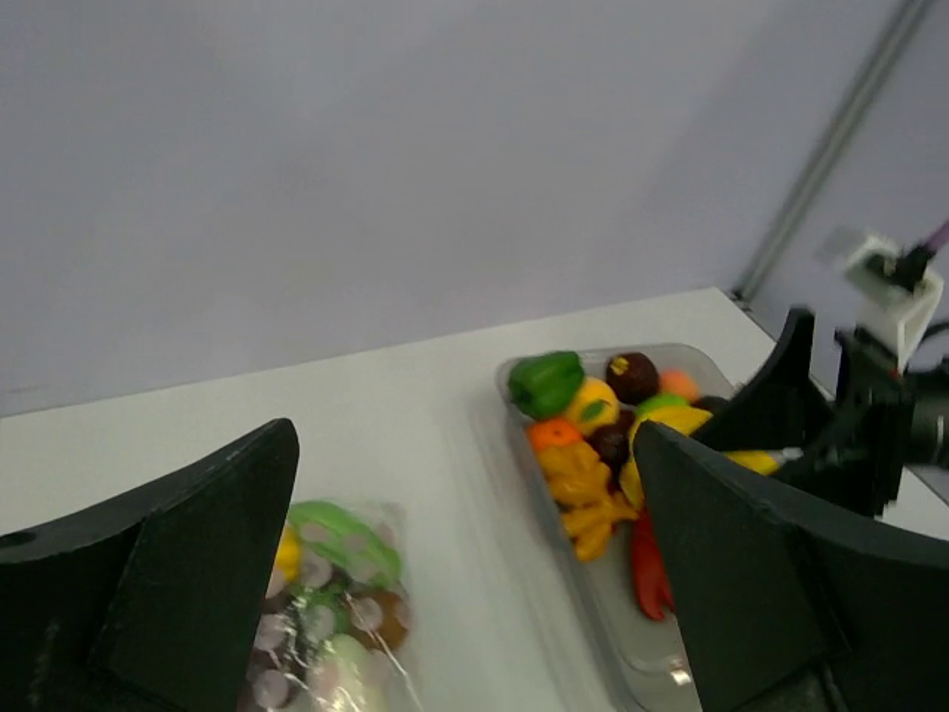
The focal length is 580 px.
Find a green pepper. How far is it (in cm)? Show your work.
Pixel: (544, 381)
Edges: (509, 395), (585, 376)
Size in pixels = √((585 - 509)² + (395 - 376)²) = 78 px
Physical size ≈ 9.4 cm
Distance from the camera = focal length · physical size / size in pixels = 580 · 9.4 / 78 = 69.9 cm
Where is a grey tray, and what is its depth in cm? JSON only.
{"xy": [641, 653], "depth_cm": 57.3}
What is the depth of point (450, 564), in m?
0.613
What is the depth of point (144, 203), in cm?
55.7
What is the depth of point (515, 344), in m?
0.872
